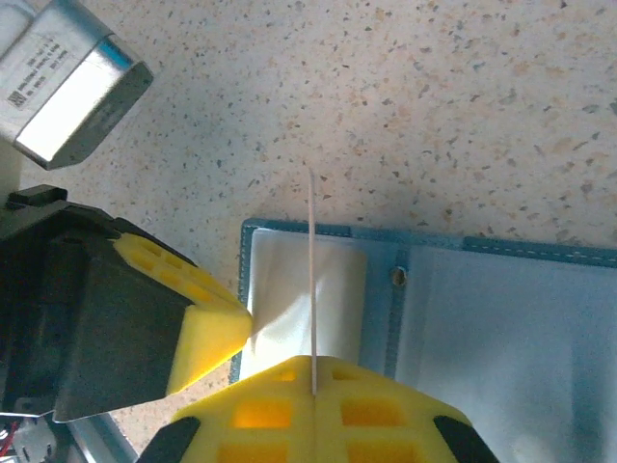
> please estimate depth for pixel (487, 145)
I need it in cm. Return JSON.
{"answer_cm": 11.7}
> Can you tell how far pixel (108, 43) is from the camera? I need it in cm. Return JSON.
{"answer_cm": 10.0}
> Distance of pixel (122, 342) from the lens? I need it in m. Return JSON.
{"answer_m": 0.120}
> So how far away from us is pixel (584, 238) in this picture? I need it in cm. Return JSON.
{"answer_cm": 10.3}
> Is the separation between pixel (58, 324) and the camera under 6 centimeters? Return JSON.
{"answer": false}
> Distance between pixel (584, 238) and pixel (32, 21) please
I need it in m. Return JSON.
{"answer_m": 0.157}
